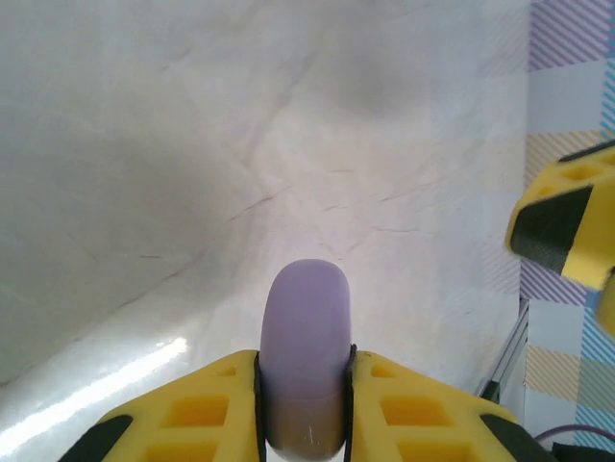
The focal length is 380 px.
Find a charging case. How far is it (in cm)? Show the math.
Position in the image: (306, 337)
Endpoints: (258, 356), (347, 362)
Apparent size = sqrt((347 - 258)**2 + (362 - 356)**2) = 89 px
True size ~ 1.9 cm
Depth = focal length * true size / apparent size = 380 * 1.9 / 89 = 8.1 cm
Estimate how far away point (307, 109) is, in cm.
16.2
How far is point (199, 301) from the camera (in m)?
0.128
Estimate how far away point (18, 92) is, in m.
0.086
